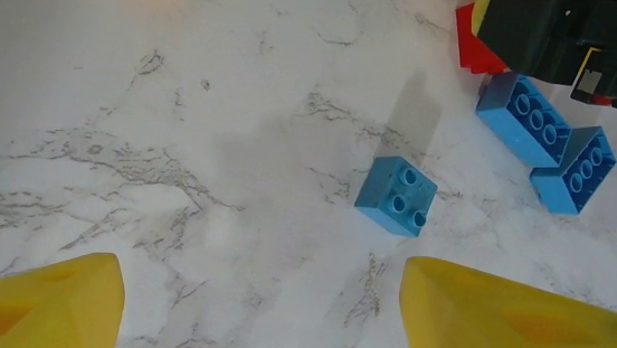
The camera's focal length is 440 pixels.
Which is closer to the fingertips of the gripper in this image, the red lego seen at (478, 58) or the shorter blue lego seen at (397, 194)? The shorter blue lego.
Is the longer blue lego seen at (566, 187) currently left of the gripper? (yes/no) No.
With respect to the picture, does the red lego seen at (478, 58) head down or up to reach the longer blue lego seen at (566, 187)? Down.
